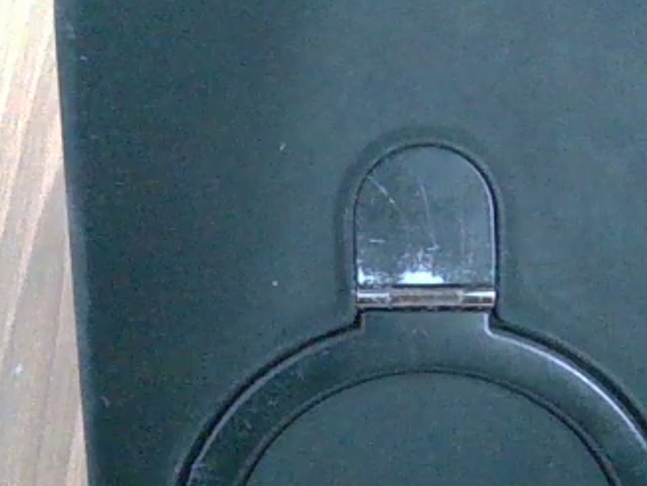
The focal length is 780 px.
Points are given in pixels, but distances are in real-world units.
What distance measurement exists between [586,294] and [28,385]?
160 millimetres

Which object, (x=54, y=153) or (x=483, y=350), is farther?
(x=54, y=153)

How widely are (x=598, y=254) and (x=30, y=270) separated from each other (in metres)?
0.16

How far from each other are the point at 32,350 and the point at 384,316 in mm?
144

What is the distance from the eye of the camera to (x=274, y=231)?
77mm

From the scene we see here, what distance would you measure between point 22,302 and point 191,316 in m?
0.13

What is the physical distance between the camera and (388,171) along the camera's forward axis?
0.07 meters

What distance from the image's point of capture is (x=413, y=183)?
7.5 centimetres

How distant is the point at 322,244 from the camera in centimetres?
7.6

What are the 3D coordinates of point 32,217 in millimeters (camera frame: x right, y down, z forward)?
(-69, -6, 197)

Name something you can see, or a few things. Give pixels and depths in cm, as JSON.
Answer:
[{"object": "black phone case", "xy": [429, 239], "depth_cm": 7.5}]

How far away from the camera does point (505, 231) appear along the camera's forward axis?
74 mm

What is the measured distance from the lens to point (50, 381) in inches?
7.70

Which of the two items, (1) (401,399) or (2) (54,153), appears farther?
(2) (54,153)

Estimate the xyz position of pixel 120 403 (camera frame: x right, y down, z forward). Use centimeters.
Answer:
(-2.0, 1.6, 8.1)

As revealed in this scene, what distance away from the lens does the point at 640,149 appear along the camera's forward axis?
0.07 metres

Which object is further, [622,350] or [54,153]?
[54,153]

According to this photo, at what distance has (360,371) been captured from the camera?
2.99 inches
